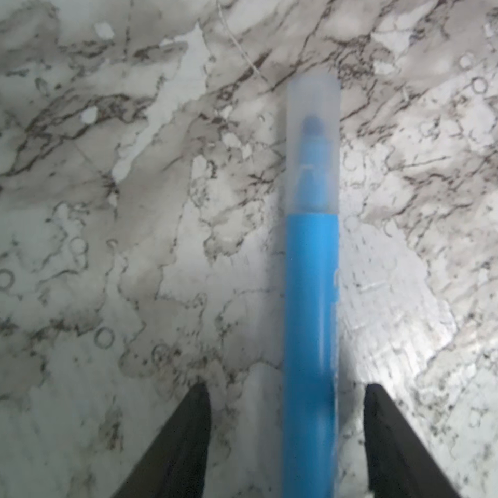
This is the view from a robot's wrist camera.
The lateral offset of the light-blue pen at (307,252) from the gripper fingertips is 0.7 cm to the right.
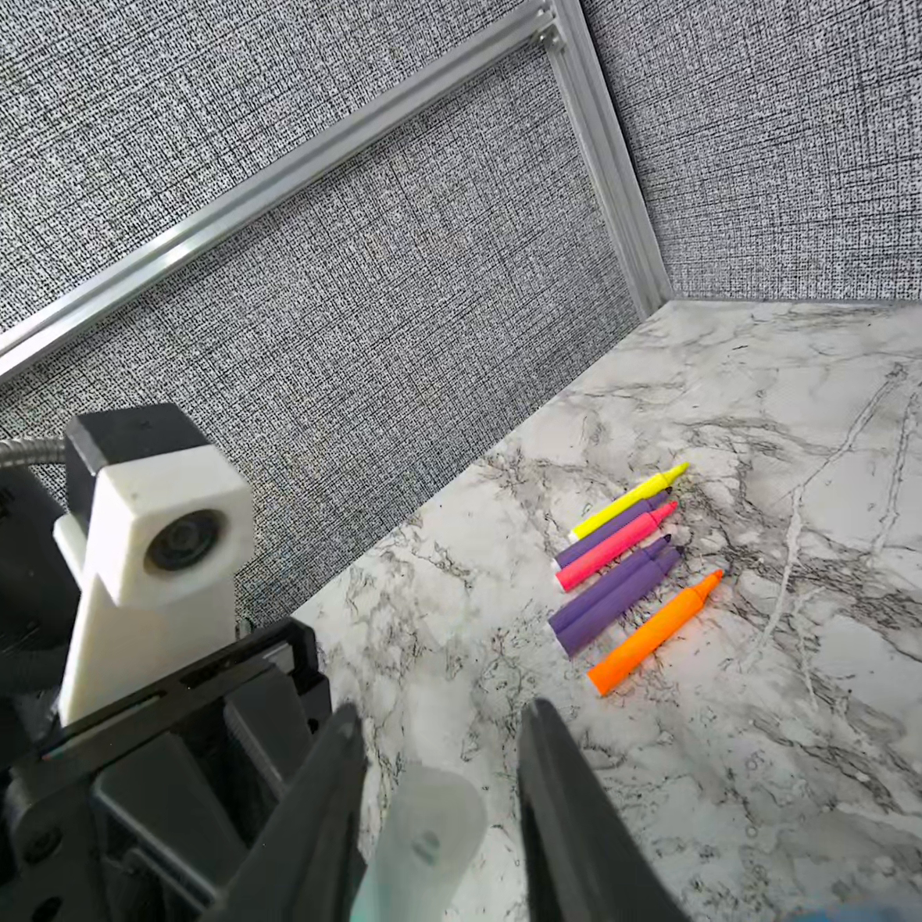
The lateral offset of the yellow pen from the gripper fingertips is 18.6 cm to the right.
